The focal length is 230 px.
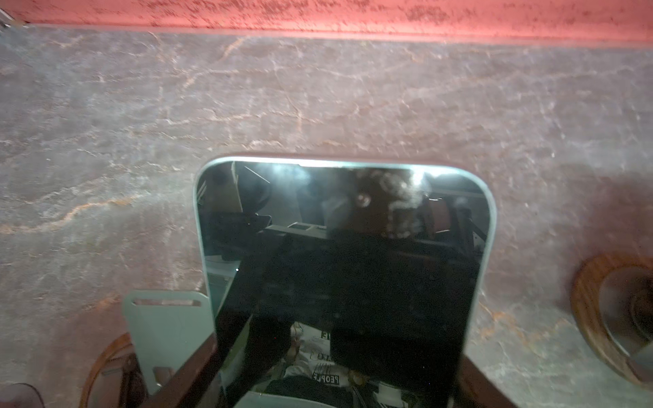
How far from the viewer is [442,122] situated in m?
0.255

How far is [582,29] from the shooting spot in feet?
0.925

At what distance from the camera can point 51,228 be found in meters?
0.256

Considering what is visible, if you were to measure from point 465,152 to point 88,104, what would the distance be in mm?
483

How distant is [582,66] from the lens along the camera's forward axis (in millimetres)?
262

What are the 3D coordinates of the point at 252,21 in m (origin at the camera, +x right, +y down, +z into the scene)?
(-0.106, -0.251, 0.347)

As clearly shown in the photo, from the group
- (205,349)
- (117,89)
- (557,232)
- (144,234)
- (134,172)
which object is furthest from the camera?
(117,89)

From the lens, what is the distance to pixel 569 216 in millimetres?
211

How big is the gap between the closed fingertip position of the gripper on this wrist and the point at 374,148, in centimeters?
19.6

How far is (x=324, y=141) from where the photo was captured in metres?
0.261

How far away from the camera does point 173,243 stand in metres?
0.237

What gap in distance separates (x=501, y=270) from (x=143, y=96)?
0.455 metres

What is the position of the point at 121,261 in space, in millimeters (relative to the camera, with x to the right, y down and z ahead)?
(-206, 62, 236)

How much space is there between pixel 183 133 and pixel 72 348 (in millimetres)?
225

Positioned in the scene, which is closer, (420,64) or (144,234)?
(144,234)

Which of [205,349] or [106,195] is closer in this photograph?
[205,349]

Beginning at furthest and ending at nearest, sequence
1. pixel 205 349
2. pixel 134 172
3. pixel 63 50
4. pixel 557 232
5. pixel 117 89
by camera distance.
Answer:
pixel 63 50
pixel 117 89
pixel 134 172
pixel 557 232
pixel 205 349

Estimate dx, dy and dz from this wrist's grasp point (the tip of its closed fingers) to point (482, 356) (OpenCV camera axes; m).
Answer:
(0.128, 0.068, 0.088)

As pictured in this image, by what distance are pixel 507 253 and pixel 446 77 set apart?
196 millimetres

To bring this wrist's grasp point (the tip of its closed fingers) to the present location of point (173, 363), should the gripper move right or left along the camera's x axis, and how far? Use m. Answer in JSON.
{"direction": "left", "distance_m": 0.091}

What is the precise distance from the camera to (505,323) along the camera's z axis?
188 mm

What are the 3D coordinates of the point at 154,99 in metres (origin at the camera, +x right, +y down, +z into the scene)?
(-0.224, -0.123, 0.306)

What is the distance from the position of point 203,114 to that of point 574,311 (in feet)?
1.360

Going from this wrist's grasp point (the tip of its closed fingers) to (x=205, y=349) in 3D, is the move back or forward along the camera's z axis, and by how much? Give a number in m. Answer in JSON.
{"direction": "back", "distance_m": 0.019}

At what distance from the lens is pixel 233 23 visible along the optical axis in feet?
1.131

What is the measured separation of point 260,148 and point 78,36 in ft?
1.255

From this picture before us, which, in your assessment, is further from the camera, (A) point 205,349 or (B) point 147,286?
(B) point 147,286
